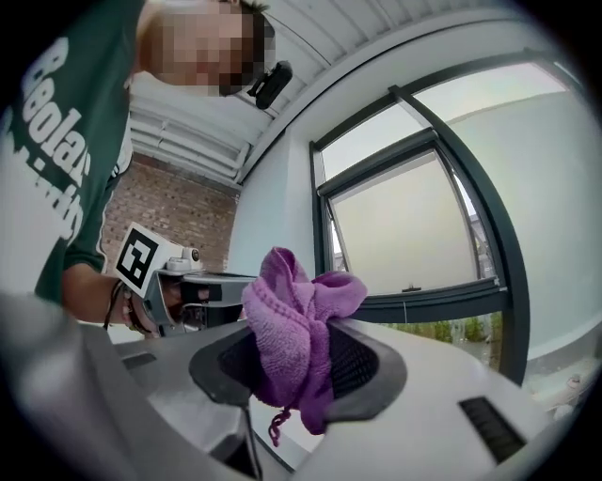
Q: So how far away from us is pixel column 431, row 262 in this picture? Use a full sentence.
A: Pixel column 431, row 262 appears at a camera distance of 57.4 cm.
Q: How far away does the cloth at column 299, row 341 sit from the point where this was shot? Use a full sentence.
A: Looking through the camera, the cloth at column 299, row 341 is about 7.2 cm away.
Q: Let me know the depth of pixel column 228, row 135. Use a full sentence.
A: From the look of it, pixel column 228, row 135 is 135.6 cm from the camera.
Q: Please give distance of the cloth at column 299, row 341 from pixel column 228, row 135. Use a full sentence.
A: Between the cloth at column 299, row 341 and pixel column 228, row 135, the distance is 207.0 cm.
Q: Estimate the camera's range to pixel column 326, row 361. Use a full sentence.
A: In this image, the depth of pixel column 326, row 361 is roughly 7.9 cm.
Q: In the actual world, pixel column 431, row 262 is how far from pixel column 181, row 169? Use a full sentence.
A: distance from pixel column 431, row 262 to pixel column 181, row 169 is roughly 255.6 cm
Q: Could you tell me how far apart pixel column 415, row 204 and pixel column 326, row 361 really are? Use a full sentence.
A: The distance from pixel column 415, row 204 to pixel column 326, row 361 is 89.1 cm.
